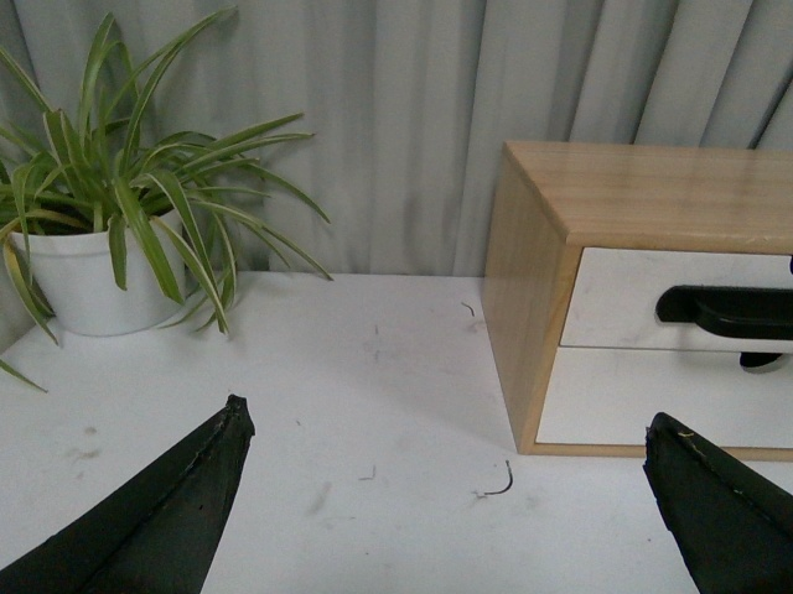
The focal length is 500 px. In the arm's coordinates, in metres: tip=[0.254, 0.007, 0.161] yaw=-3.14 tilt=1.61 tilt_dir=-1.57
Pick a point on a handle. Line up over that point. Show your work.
Handle: at (736, 312)
Where the gripper would land: below the picture
Offset right in the picture: about 0.219 m
Offset up in the picture: about 0.204 m
Picture right, in the arm's axes = (cos(yaw), sin(yaw)) = (cos(-3.14), sin(-3.14)) = (-1.000, -0.002)
Picture up, in the arm's axes = (-sin(yaw), cos(yaw)) = (0.002, -1.000)
Move = offset right * picture right + offset up * picture up = 0.219 * (-1.000, -0.002) + 0.204 * (0.002, -1.000) = (-0.219, -0.204) m
Goal = tip + move = (0.254, 0.007) + (-0.219, -0.204) = (0.035, -0.197) m
Length of the move = sqrt((-0.219)^2 + (-0.204)^2) = 0.299 m
Lined up before the move (within 0.02 m)? 0.299 >= 0.02, so no
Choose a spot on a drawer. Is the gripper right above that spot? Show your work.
Drawer: at (621, 284)
Where the gripper would land: below the picture
Offset right in the picture: about 0.147 m
Offset up in the picture: about 0.223 m
Picture right, in the arm's axes = (cos(yaw), sin(yaw)) = (cos(-3.14), sin(-3.14)) = (-1.000, -0.002)
Picture up, in the arm's axes = (-sin(yaw), cos(yaw)) = (0.002, -1.000)
Move = offset right * picture right + offset up * picture up = 0.147 * (-1.000, -0.002) + 0.223 * (0.002, -1.000) = (-0.147, -0.223) m
Goal = tip + move = (0.254, 0.007) + (-0.147, -0.223) = (0.107, -0.216) m
Length of the move = sqrt((-0.147)^2 + (-0.223)^2) = 0.267 m
Lined up (within 0.02 m)? 0.267 >= 0.02, so no
